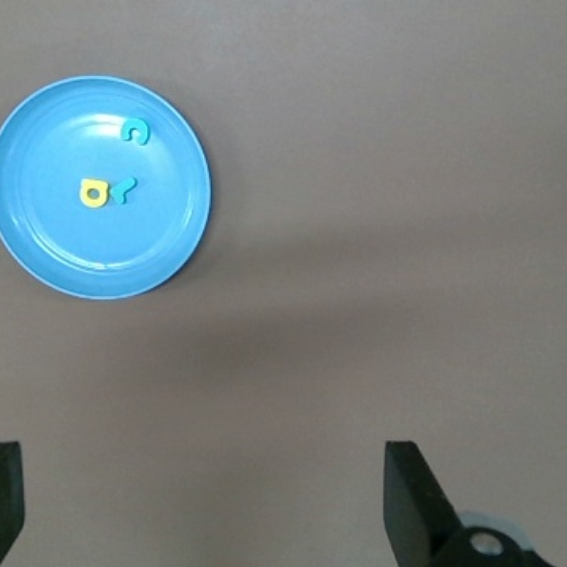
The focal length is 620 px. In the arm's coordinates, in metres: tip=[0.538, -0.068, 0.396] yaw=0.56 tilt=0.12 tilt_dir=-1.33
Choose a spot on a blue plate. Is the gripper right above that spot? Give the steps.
Blue plate: pixel (97, 175)
Going straight down, the gripper lands at: (249, 200)
Offset right in the picture: about -0.136 m
Offset up in the picture: about 0.026 m
Picture right, in the arm's axes = (cos(yaw), sin(yaw)) = (cos(0.56), sin(0.56)) = (0.847, 0.531)
Picture up, in the arm's axes = (-sin(yaw), cos(yaw)) = (-0.531, 0.847)
Move = offset right * picture right + offset up * picture up = -0.136 * (0.847, 0.531) + 0.026 * (-0.531, 0.847) = (-0.129, -0.050) m
Target = tip + move = (0.538, -0.068) + (-0.129, -0.050) = (0.409, -0.118) m
Length of the move = sqrt((-0.129)^2 + (-0.050)^2) = 0.138 m
Lined up (within 0.02 m)? 0.138 >= 0.02, so no
